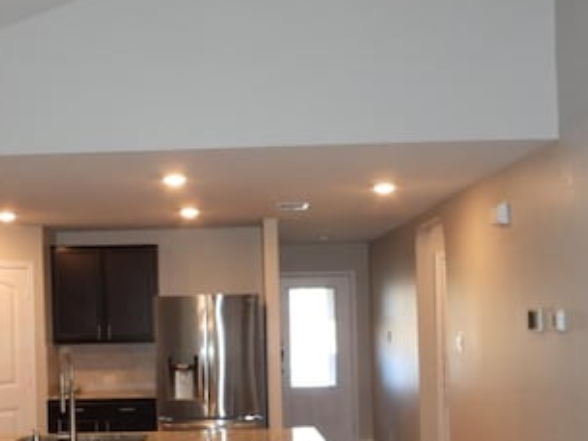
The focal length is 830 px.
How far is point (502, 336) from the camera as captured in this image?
16.0ft

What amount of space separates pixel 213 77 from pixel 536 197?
1.72 metres

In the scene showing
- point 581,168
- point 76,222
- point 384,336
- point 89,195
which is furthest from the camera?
point 384,336

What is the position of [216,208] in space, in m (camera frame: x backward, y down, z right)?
(-6.05, -0.08, -0.56)

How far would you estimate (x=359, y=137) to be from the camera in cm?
394

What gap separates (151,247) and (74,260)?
67 centimetres

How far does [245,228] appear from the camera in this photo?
743cm

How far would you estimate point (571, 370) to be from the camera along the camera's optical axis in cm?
392

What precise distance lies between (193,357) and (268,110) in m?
3.03

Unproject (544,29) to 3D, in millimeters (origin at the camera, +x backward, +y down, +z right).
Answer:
(-4064, -851, 1124)

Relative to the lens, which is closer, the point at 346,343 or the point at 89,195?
the point at 89,195

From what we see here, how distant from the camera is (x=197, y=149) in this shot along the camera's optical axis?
3944 mm

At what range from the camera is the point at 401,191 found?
17.9ft

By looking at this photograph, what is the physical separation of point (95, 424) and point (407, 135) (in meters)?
3.97

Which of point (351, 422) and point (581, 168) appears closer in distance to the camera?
point (581, 168)

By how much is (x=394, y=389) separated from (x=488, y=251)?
3.24 m

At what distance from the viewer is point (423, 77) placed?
398 centimetres

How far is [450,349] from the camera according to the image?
6.10 meters

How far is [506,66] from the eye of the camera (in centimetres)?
403

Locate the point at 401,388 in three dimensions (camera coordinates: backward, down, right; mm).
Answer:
(-7684, 1544, 986)

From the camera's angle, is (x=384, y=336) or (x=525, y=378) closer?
(x=525, y=378)

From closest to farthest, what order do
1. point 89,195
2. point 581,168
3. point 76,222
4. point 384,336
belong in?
point 581,168, point 89,195, point 76,222, point 384,336

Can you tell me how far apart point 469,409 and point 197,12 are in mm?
3146
